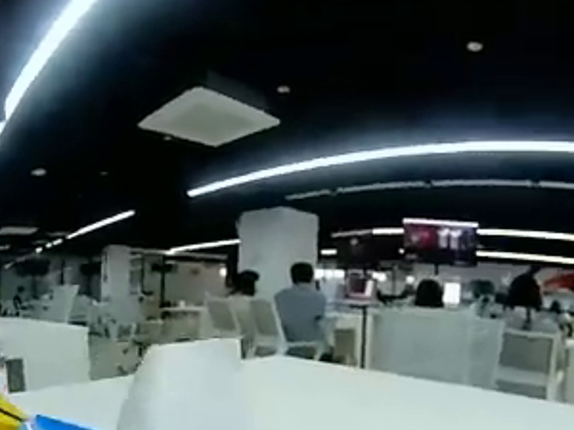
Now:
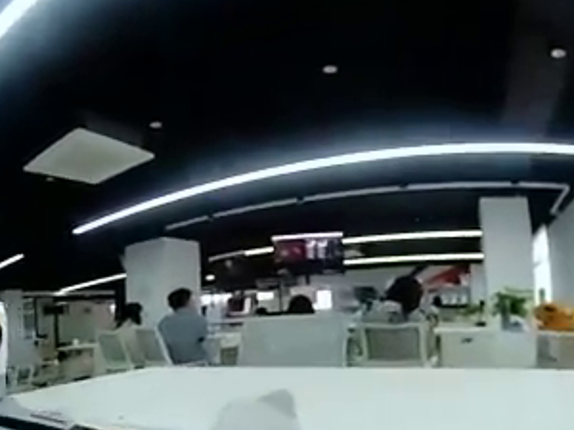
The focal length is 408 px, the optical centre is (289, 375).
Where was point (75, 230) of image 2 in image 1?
[189, 192]
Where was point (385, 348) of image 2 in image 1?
[516, 357]
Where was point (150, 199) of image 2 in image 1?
[270, 167]
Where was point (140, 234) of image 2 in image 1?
[258, 201]
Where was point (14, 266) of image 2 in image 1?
[123, 222]
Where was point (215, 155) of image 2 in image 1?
[343, 128]
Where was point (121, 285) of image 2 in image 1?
[233, 251]
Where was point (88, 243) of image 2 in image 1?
[202, 206]
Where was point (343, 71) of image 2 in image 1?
[486, 50]
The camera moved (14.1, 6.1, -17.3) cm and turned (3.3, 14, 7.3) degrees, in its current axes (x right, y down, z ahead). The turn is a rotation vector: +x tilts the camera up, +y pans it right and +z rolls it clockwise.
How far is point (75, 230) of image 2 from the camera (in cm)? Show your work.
In image 1: (189, 192)
Lens distortion: too large to triangulate
Depth by eye ≈ 457.5 cm
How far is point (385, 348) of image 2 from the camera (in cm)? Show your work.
In image 1: (516, 357)
Lens distortion: too large to triangulate
Depth by eye ≈ 271.6 cm
